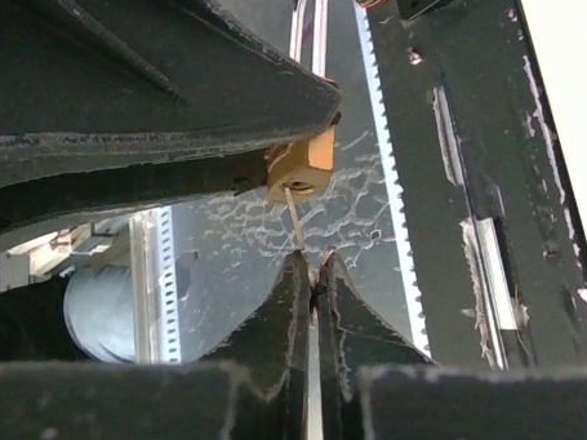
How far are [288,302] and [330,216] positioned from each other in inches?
13.99

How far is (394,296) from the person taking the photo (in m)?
0.402

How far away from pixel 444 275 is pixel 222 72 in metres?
0.277

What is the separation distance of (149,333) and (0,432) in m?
0.703

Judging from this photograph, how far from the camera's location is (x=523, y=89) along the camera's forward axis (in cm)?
33.4

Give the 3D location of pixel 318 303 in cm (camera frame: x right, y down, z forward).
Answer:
(0.5, 1.6, 10.7)

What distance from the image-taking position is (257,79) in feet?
0.429

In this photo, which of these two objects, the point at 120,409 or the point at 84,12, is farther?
the point at 84,12

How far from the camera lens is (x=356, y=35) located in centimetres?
44.8

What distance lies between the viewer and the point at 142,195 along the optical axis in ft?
0.486

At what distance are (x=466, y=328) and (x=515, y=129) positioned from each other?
5.08 inches

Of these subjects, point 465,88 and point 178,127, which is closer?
point 178,127

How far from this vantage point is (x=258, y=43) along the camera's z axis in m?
0.131

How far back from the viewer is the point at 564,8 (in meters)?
0.317

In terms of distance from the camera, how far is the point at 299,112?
0.132 meters

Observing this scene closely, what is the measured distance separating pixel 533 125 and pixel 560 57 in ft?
0.139

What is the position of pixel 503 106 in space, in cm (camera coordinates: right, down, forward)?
(13.3, -7.2, 34.3)

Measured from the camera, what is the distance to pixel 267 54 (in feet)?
0.434

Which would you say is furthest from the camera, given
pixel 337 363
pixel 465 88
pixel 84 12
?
pixel 465 88

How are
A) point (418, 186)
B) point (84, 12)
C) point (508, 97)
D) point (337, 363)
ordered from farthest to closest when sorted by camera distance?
point (418, 186) → point (508, 97) → point (84, 12) → point (337, 363)

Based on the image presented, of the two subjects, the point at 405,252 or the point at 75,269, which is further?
the point at 75,269

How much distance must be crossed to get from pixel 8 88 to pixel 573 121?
0.296m

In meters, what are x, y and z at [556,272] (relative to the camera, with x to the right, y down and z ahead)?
(0.151, 0.030, 0.312)
